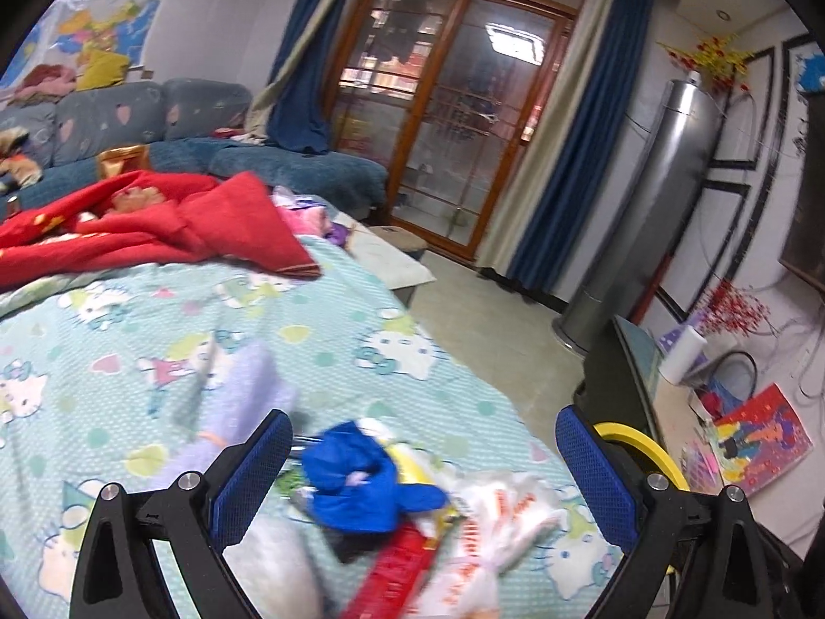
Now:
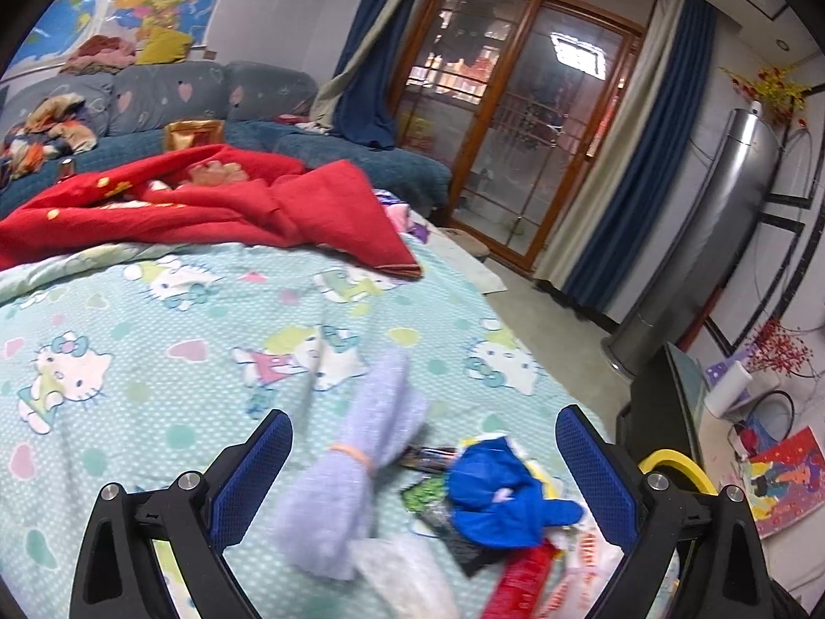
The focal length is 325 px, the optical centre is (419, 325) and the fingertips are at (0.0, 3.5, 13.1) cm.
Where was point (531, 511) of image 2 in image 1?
[384, 494]
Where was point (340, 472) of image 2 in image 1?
[201, 455]
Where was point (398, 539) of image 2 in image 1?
[263, 522]
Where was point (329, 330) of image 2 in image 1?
[222, 335]
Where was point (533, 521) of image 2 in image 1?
[387, 505]
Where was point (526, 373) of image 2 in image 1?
[423, 358]
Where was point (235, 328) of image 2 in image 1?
[144, 341]
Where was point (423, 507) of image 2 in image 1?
[291, 492]
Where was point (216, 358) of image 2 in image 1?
[127, 369]
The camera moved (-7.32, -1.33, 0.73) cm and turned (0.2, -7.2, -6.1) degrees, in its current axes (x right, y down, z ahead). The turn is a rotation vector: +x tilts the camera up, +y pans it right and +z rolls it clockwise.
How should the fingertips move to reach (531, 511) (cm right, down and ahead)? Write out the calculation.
In image 1: (384, 494)
Lens distortion: too large to triangulate
Depth ≈ 15.5 cm
Right of the camera ≈ 6.3 cm
Down from the camera ≈ 10.5 cm
Offset = (right, down, depth) - fingertips = (6.3, 10.5, 15.5) - (0.0, 3.5, 13.1) = (6.3, 7.0, 2.4) cm
If I closed now, would that point be between the fingertips? no
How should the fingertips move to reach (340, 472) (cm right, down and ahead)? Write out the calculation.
In image 1: (201, 455)
Lens distortion: too large to triangulate
Depth ≈ 15.4 cm
Right of the camera ≈ -4.1 cm
Down from the camera ≈ 7.7 cm
Offset = (right, down, depth) - fingertips = (-4.1, 7.7, 15.4) - (0.0, 3.5, 13.1) = (-4.1, 4.2, 2.3) cm
If I closed now, would that point be between the fingertips? no
